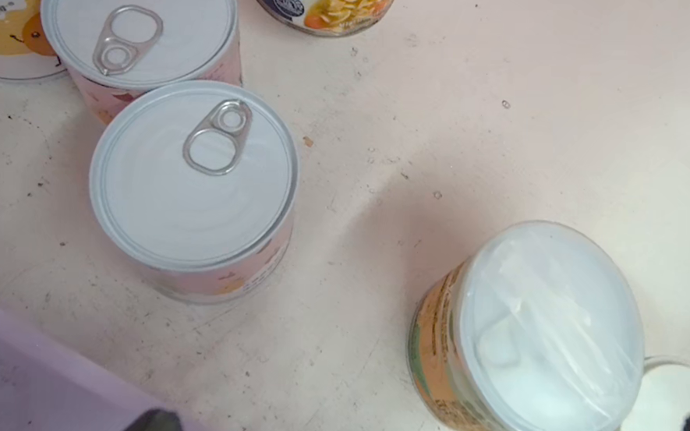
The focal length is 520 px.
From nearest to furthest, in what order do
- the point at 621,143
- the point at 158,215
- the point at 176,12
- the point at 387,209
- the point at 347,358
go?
the point at 158,215 < the point at 176,12 < the point at 347,358 < the point at 387,209 < the point at 621,143

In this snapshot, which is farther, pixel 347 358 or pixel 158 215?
pixel 347 358

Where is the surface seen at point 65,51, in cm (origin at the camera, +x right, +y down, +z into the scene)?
(-11.0, -6.3, 22.5)

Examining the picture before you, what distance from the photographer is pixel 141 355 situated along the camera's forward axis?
25.2 centimetres

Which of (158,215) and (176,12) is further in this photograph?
(176,12)

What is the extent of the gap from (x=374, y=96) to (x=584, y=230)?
0.477 feet

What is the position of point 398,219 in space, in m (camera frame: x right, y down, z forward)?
(0.031, 0.001, 0.283)

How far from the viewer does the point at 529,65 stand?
326mm

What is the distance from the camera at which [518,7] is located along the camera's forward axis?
1.112 ft

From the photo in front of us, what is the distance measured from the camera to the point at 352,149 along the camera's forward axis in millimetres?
292

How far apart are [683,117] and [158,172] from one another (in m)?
0.333

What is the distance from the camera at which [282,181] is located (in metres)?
0.218

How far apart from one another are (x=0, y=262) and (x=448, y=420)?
0.205 metres

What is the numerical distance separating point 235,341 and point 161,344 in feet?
0.100

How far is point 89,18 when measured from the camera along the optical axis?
0.751 feet

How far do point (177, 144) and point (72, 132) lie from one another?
0.088 metres

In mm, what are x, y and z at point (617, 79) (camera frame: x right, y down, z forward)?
(192, -89, 333)

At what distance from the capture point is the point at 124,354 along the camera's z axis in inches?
9.87

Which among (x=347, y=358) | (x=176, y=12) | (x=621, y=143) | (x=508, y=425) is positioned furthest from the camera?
(x=621, y=143)

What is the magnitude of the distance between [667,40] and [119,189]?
371 mm

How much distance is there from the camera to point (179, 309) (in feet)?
0.848

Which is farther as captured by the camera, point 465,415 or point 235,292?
point 235,292

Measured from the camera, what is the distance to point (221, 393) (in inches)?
9.87
